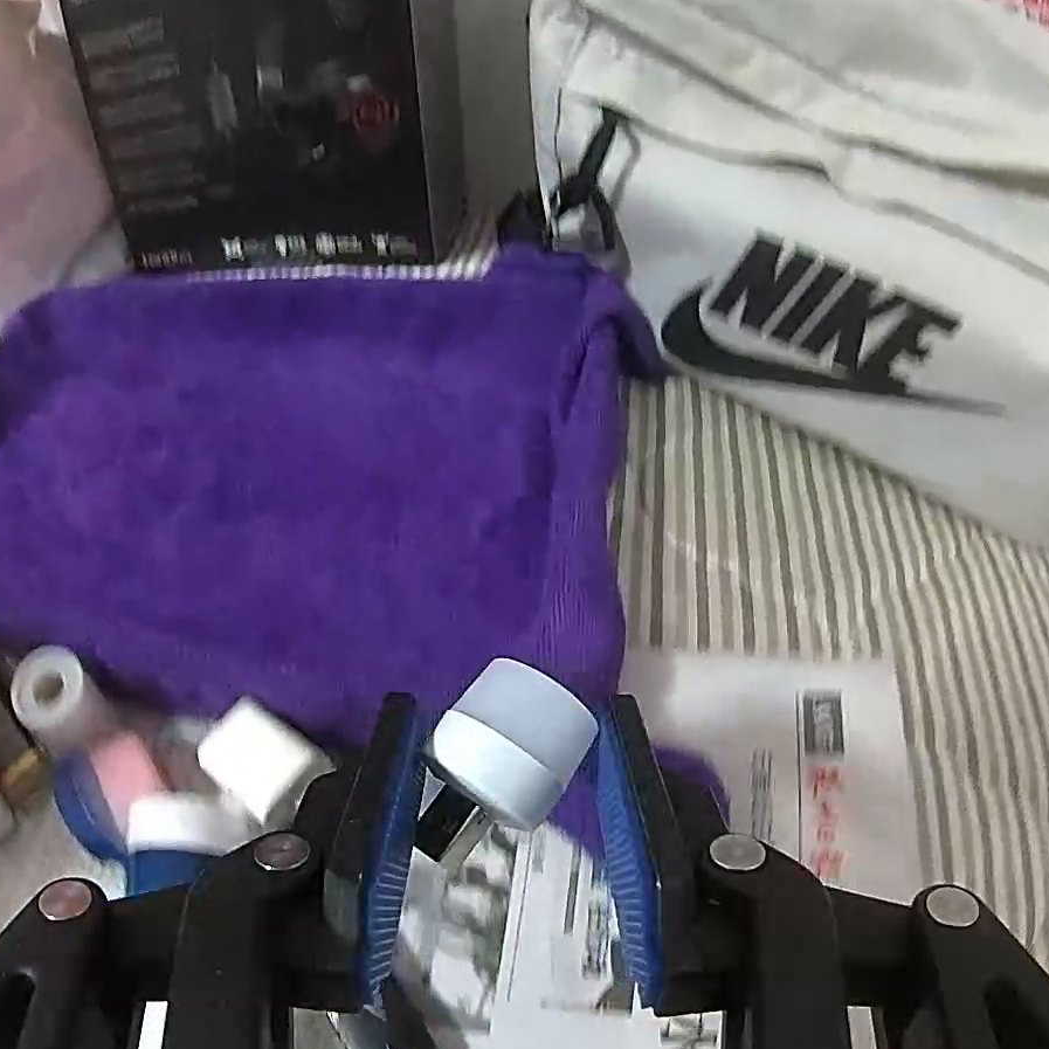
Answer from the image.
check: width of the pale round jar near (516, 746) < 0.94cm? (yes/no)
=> no
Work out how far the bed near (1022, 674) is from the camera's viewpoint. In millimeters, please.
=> I'd say 210mm.
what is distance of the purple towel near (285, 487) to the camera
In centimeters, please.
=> Looks like 27.5cm.
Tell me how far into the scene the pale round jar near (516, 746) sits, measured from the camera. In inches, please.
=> 4.1in or so.
